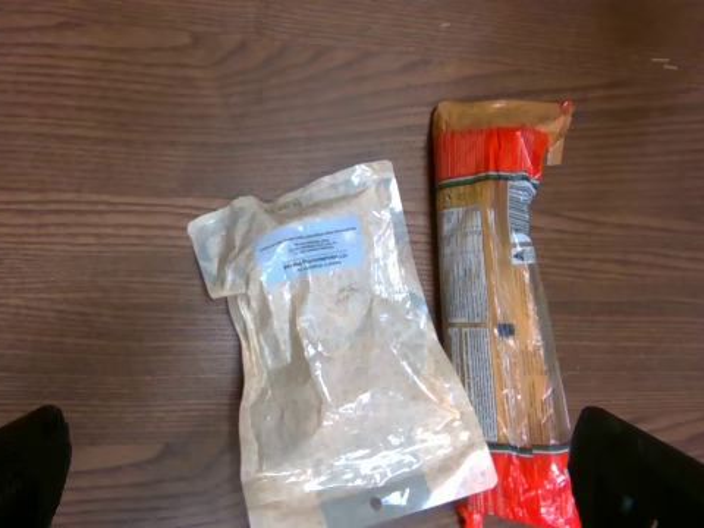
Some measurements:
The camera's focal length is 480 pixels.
Order the spot at pixel x=647, y=415 and the spot at pixel x=84, y=319 by distance to the camera: which is closest?
the spot at pixel x=84, y=319
The spot at pixel x=129, y=209 vs the spot at pixel x=606, y=132: is the first one nearer the camera? (Y/N)
Y
What's the z-distance of the spot at pixel x=495, y=233 from the camera? Measure in mm.
323 mm
How far apart are the spot at pixel x=647, y=415 and the spot at pixel x=129, y=209 in real space, point to point? Measure in mm.
425 mm
